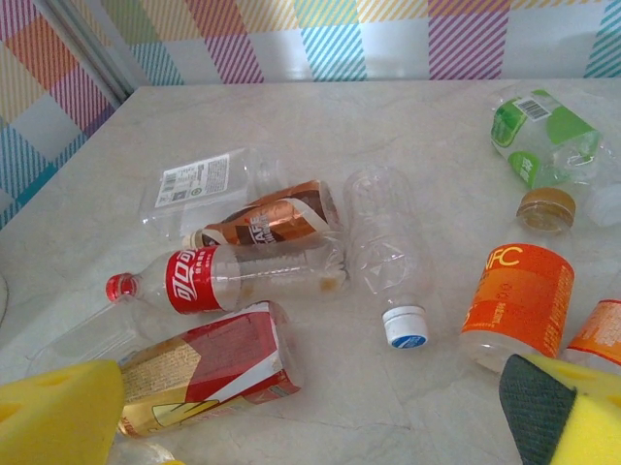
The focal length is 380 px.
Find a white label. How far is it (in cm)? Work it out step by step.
Location: (204, 178)
Opposite edges: (160, 190), (228, 171)
Size in the image = √((228 - 160)² + (190 - 171)²) = 71 px
Actual size ≈ 8.3 cm
Distance from the camera = focal length · actual size / size in the image = 380 · 8.3 / 71 = 44.4 cm
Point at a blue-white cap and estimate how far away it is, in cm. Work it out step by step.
Location: (404, 322)
Opposite edges: (385, 329), (426, 324)
Size in the image = √((426 - 385)² + (329 - 324)²) = 41 px
Actual size ≈ 2.9 cm
Distance from the camera = focal length · actual size / size in the image = 380 · 2.9 / 41 = 26.9 cm
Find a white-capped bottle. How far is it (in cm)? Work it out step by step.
Location: (389, 252)
Opposite edges: (350, 269), (426, 246)
Size in the image = √((426 - 350)² + (269 - 246)²) = 79 px
Actual size ≈ 6.2 cm
Distance from the camera = focal length · actual size / size in the image = 380 · 6.2 / 79 = 29.8 cm
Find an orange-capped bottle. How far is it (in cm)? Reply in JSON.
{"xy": [516, 315], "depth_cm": 23.9}
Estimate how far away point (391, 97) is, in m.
0.506
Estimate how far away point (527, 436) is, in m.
0.083
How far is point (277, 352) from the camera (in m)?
0.265
